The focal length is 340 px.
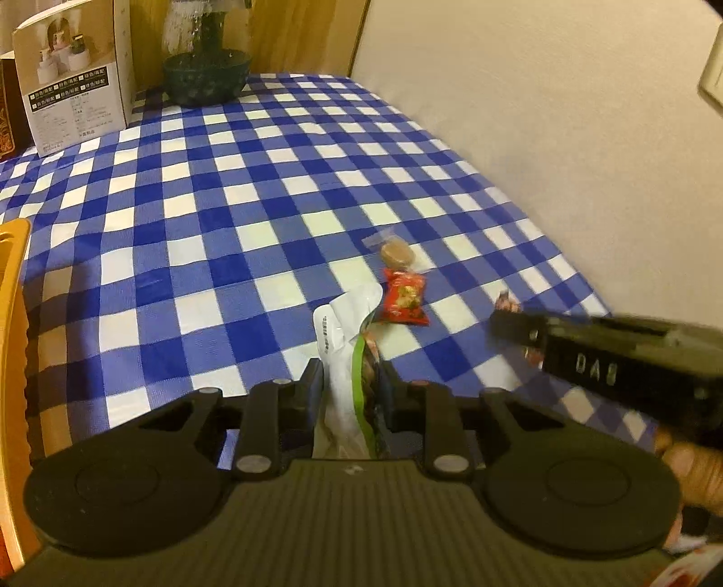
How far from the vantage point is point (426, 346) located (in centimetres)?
21.0

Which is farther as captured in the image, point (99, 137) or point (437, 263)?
point (99, 137)

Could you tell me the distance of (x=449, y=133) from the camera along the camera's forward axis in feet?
1.352

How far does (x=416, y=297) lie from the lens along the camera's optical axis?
0.215 metres

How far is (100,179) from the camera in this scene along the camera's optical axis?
0.248 metres

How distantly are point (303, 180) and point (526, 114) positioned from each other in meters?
0.259

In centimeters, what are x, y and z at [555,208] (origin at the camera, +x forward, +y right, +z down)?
(31.4, 22.2, -8.5)

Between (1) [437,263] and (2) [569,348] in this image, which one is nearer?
(2) [569,348]

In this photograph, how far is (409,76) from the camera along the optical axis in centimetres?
43.7

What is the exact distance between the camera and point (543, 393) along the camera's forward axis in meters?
0.202

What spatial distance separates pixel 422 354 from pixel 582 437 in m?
0.147

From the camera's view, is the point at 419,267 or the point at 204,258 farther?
the point at 419,267

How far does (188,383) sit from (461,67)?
1.485ft

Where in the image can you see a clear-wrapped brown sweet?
[396, 253]

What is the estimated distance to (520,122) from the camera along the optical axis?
0.316 m

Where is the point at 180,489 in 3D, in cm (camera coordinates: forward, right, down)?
(4.8, -3.2, 3.8)

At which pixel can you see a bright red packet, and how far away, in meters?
(405, 300), 0.211 meters

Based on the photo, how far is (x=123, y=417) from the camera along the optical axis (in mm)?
139

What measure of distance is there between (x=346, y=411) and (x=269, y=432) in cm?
5.7
